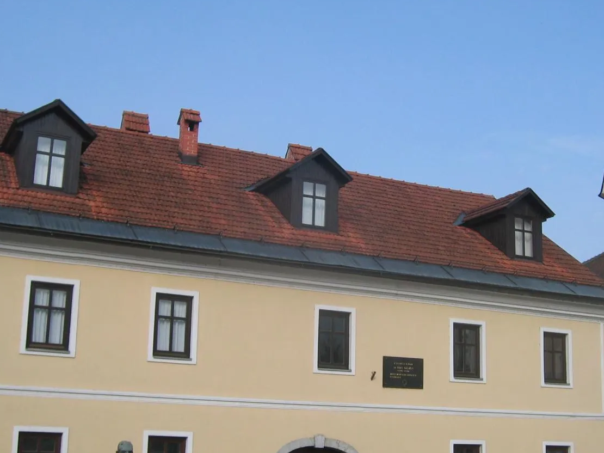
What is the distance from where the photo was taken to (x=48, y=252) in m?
18.5

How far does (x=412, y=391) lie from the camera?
2178 centimetres

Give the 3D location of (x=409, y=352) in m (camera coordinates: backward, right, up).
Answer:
(-21.91, 2.64, -3.10)

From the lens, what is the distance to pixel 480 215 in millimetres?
25543

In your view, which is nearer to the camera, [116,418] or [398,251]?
[116,418]

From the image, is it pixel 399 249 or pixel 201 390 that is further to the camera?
pixel 399 249

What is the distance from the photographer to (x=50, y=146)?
65.0ft

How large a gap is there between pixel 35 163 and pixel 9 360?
171 inches

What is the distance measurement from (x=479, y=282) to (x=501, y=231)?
9.48 feet

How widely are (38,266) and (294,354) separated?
6.01 m

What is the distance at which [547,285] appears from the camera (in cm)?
2406

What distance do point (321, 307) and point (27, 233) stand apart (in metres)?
6.89

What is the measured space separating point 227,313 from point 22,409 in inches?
187

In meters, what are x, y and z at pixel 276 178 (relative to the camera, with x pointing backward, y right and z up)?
(-22.52, -0.64, 1.20)

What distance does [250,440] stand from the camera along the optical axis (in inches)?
778

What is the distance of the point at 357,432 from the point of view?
20900 mm

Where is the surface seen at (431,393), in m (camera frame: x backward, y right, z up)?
(-22.03, 3.22, -4.14)

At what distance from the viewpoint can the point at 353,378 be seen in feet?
69.3

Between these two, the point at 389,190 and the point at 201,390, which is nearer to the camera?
the point at 201,390

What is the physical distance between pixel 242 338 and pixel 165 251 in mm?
2622

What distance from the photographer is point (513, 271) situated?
23965mm
